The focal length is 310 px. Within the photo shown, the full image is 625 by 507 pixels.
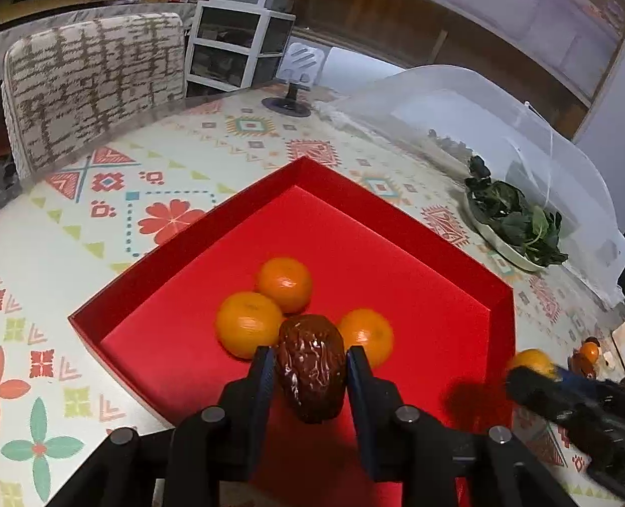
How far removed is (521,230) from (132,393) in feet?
1.391

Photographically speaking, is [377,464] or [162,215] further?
[162,215]

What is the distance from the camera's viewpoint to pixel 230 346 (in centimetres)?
14.3

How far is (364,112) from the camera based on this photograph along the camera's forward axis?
46.6cm

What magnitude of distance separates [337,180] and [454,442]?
23.5cm

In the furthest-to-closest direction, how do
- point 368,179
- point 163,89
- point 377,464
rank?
point 163,89 > point 368,179 > point 377,464

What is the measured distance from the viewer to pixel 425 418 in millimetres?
71

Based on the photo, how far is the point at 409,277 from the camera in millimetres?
253

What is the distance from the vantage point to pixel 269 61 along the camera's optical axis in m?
1.265

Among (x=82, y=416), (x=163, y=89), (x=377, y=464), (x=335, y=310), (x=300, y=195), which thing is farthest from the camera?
(x=163, y=89)

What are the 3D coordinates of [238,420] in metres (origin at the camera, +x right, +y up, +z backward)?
(-0.021, -0.046, -0.075)

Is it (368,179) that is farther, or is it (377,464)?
(368,179)

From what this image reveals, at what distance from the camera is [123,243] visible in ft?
0.612

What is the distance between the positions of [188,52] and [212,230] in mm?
1498

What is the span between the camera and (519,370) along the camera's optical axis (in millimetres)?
117

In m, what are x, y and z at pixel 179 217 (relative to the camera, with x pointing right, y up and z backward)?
(-0.102, 0.028, -0.221)

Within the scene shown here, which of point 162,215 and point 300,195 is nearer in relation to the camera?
point 162,215

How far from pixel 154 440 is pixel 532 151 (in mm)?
691

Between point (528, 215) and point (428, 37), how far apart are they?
4.306 feet

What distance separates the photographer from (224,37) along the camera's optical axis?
1.131m

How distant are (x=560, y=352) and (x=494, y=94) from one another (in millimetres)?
471

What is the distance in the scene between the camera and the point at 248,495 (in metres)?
0.109

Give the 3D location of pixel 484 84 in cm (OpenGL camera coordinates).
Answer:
(32.4, 32.8, -45.7)
